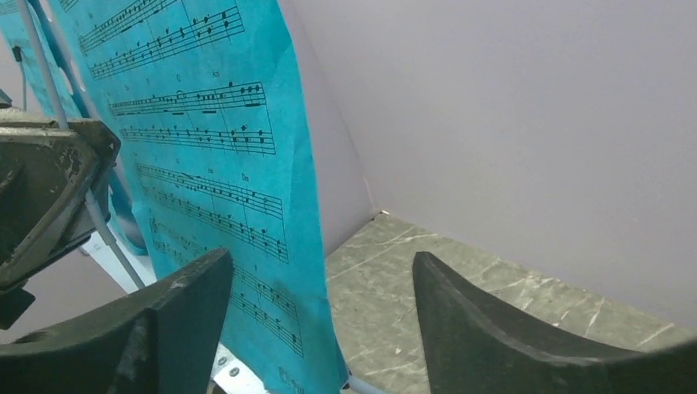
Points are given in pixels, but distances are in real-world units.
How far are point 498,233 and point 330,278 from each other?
14.66 inches

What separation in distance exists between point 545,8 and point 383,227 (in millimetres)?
623

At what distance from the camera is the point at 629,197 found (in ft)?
1.896

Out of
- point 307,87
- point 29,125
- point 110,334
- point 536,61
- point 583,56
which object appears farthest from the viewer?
point 307,87

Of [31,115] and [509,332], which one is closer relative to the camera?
[509,332]

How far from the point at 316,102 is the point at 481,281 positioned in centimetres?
51.3

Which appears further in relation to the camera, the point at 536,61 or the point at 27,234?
the point at 536,61

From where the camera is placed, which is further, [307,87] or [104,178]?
[307,87]

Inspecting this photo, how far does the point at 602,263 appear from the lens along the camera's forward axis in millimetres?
669

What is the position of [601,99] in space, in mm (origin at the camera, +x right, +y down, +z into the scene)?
(310, -119, 538)

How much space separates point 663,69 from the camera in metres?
0.470

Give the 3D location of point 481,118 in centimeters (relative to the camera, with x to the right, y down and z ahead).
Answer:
(21.1, -12.5, 70.0)

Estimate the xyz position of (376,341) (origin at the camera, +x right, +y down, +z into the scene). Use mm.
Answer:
(50, 260, 777)

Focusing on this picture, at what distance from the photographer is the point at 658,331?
61.9 cm

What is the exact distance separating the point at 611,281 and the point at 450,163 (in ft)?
1.061

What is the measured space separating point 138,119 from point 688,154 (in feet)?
1.850

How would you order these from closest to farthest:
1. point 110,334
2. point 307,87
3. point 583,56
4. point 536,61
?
point 110,334 < point 583,56 < point 536,61 < point 307,87

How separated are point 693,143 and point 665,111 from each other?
0.150 ft

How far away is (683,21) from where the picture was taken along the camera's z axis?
435mm

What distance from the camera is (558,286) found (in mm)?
738

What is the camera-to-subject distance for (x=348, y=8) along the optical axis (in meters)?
0.795

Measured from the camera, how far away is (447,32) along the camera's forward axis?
66.0 cm

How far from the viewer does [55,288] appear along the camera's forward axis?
28.23 inches
